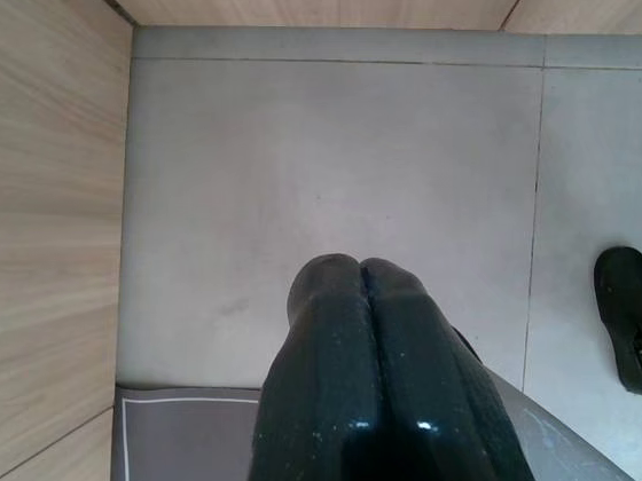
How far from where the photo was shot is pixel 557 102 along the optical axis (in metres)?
0.605

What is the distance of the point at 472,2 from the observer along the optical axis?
1.686 feet

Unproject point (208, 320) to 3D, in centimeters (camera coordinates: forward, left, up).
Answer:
(65.1, 15.8, -11.2)

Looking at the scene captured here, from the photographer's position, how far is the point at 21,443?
1.479 ft

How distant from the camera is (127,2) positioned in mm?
566

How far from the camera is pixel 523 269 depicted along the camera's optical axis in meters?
0.614

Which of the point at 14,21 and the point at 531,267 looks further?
the point at 531,267

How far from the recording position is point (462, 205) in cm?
61.9

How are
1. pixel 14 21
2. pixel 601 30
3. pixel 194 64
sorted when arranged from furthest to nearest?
pixel 194 64 → pixel 601 30 → pixel 14 21

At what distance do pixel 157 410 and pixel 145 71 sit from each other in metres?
0.471

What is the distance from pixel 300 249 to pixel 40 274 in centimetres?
30.8

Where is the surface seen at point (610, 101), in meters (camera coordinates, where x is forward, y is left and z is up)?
(0.598, -0.375, 0.181)

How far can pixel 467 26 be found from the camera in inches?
22.61

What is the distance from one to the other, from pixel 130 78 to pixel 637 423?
0.819 metres

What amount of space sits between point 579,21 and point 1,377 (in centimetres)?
71.4

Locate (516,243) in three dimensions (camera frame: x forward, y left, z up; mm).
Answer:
(615, -260, -4)

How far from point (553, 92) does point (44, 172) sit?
0.611 metres

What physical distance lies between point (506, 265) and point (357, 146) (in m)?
0.255

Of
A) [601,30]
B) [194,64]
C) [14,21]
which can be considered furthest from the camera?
[194,64]

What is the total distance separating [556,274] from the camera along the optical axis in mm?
610

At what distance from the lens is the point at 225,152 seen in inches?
25.34

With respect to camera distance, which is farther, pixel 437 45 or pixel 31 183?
pixel 437 45
